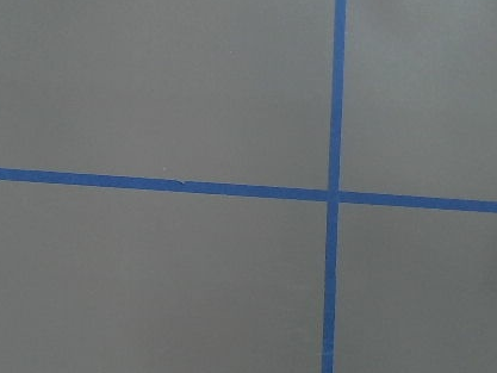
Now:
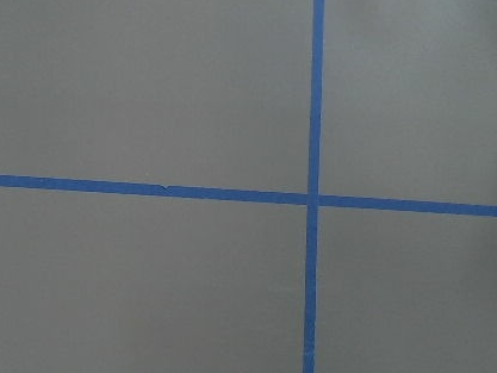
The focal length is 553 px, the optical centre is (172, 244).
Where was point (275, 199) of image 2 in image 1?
[295, 195]
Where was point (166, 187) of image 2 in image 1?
[183, 183]
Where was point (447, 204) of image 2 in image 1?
[471, 201]
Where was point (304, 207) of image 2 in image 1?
[324, 204]
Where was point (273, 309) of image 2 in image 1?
[292, 307]
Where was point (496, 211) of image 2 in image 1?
out of view
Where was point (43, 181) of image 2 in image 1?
[58, 176]
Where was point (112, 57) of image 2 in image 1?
[129, 50]
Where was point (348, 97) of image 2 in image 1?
[370, 91]
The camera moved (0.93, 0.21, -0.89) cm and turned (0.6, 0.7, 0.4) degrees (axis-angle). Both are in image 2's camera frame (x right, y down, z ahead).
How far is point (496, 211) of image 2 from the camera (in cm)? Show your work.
Match in image 1: out of view, so can't triangulate
Depth ≈ 50.8 cm
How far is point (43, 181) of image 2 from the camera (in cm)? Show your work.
Match in image 1: (58, 176)
Lens distortion: small
Without the rotation = (58, 176) rotated by (-0.6, -0.7, -0.4) degrees = (51, 183)
Disparity in x = 51 - 43 = 8 px, too small to triangulate
Depth ≈ 47.6 cm
